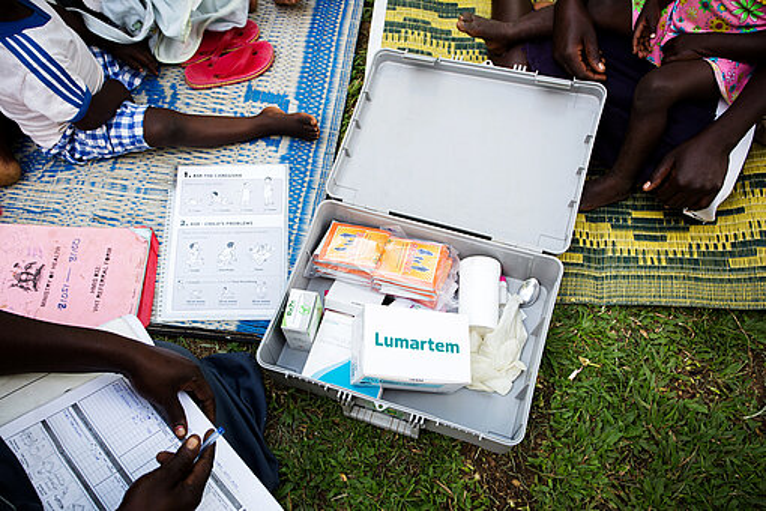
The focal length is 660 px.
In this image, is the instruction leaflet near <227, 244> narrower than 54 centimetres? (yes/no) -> Yes
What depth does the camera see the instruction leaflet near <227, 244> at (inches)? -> 49.3 inches.
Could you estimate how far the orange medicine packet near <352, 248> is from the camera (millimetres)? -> Its depth is about 1092 millimetres.
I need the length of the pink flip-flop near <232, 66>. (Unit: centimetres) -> It's about 19.2 centimetres long.
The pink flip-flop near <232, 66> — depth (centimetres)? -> I'd say 141.0 centimetres.
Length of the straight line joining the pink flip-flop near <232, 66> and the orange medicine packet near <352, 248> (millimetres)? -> Somewhere around 572 millimetres.
